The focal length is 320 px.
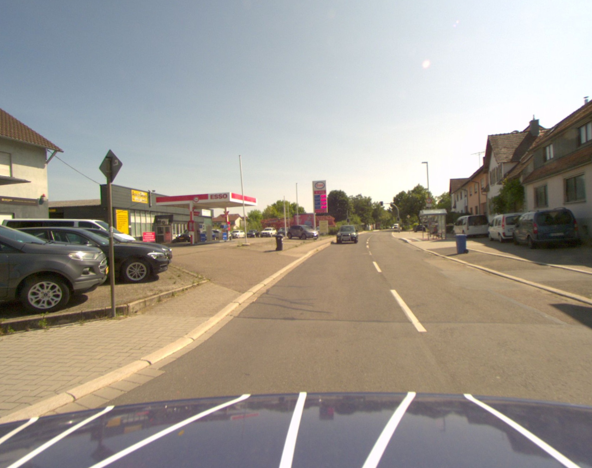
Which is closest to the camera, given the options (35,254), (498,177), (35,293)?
(35,293)

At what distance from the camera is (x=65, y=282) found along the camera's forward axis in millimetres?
5413

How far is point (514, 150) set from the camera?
26817mm

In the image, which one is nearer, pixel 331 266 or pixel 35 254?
pixel 35 254

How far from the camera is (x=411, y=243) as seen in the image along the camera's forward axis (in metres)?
22.3

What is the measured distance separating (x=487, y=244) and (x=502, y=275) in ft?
28.2

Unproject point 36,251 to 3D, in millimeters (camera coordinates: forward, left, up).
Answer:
(5784, 4558, -311)

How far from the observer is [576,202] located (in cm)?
1552

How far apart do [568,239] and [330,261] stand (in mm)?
11577

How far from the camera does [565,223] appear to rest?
14.0 meters

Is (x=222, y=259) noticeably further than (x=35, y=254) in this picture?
Yes

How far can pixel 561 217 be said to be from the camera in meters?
14.0

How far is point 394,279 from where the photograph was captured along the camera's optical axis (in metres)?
8.66

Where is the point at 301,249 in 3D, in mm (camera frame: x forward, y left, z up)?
(20790, -365, -1002)

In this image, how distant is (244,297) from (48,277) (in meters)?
3.66

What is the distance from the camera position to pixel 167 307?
6775 millimetres

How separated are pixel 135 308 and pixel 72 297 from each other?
101cm

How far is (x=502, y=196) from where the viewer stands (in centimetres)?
2588

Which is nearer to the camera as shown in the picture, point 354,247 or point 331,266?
point 331,266

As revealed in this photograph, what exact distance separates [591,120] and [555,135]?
311 centimetres

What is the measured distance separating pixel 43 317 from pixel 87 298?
68 centimetres

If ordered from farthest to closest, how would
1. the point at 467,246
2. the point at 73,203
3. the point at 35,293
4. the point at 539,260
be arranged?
the point at 73,203 > the point at 467,246 > the point at 539,260 > the point at 35,293

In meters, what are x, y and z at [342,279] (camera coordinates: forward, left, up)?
(9.09, -1.32, -1.28)
